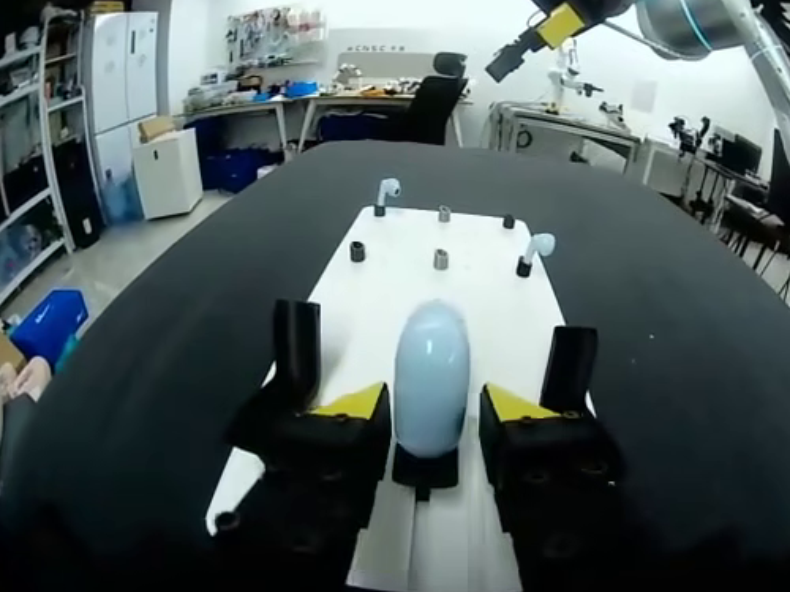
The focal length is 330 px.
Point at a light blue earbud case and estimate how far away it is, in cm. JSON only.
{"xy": [432, 360], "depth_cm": 8.9}
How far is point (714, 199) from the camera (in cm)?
226.7
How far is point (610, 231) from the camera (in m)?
0.351
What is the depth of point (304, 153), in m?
0.545
